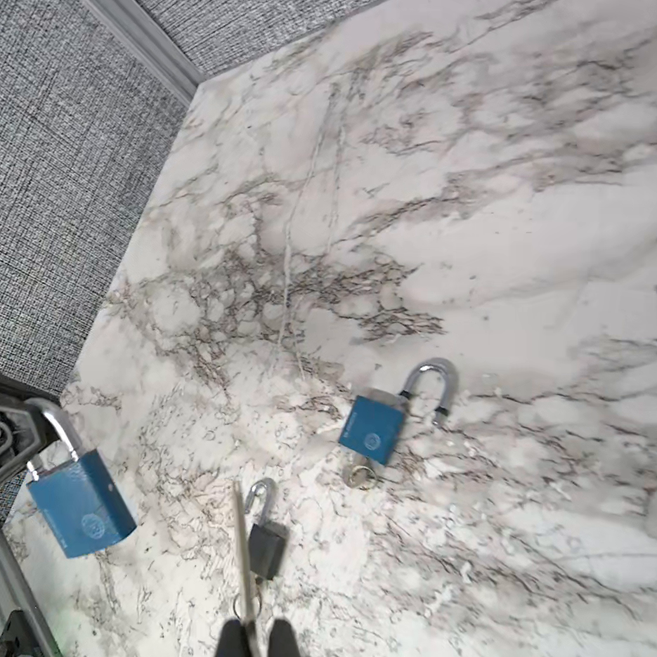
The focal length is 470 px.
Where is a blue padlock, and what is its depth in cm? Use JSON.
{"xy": [81, 512], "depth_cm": 18.3}
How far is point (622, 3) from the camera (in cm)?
30.3
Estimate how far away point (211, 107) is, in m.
0.686
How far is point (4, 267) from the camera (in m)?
0.688
